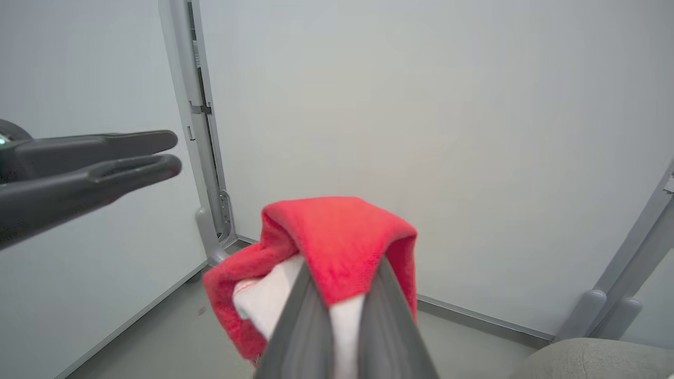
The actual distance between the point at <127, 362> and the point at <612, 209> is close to 1067 millimetres.
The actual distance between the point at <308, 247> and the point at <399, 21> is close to 514 millimetres.
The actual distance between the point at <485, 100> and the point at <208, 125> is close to 692 millimetres.
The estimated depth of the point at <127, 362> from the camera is 569 millimetres.
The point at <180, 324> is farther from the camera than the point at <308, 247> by 586 millimetres.
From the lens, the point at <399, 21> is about 461 millimetres away.
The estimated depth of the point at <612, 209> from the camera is 457 millimetres.
